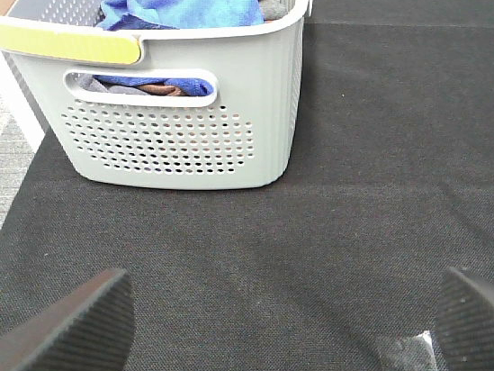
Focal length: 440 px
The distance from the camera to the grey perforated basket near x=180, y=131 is 39.7cm.
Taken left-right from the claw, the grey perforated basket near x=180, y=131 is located 9.0cm to the left.
